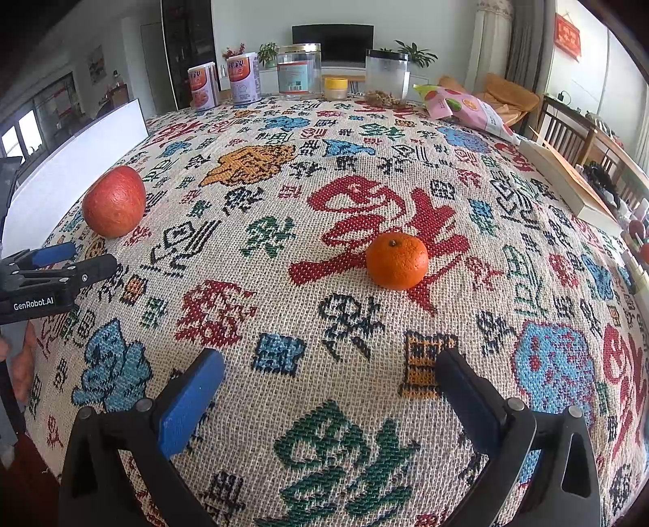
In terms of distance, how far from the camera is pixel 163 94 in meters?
2.561

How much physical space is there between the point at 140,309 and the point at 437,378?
0.576ft

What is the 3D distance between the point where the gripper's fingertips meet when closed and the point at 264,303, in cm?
4.2

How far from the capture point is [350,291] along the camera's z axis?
0.136 meters

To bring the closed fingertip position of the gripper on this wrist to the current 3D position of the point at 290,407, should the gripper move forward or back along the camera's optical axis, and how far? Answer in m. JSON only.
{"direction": "back", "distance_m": 0.031}

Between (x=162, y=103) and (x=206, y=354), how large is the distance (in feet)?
15.618

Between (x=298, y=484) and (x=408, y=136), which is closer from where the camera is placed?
(x=298, y=484)

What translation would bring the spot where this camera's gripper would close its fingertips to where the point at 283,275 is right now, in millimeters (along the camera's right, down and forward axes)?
(-27, -38, 15)

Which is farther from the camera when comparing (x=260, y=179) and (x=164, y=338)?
(x=260, y=179)

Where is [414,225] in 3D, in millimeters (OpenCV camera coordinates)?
(62, -38, 170)

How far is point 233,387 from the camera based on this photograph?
0.103 m

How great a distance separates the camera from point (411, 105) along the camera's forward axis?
0.407 m

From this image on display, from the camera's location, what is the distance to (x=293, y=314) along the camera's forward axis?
0.417 feet

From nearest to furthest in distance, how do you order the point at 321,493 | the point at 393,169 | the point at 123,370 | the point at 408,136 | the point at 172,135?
1. the point at 321,493
2. the point at 123,370
3. the point at 393,169
4. the point at 408,136
5. the point at 172,135

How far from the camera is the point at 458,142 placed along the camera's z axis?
0.283 metres

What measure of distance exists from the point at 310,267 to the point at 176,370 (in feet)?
0.314

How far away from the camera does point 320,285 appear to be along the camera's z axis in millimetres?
139

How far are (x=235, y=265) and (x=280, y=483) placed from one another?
123 mm

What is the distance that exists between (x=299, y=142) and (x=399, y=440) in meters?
0.282

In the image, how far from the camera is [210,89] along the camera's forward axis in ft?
1.316

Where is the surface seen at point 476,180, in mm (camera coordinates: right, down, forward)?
(142, -95, 196)

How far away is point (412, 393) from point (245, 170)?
0.233 metres

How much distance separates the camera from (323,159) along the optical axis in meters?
0.225

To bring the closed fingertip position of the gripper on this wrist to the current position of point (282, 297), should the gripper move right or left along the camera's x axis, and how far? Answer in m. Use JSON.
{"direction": "left", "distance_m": 0.026}

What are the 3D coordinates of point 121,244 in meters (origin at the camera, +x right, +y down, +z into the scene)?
(-0.183, -0.031, 0.164)

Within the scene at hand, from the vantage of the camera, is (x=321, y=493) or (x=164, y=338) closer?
(x=321, y=493)

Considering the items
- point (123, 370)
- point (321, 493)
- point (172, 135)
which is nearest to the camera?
point (321, 493)
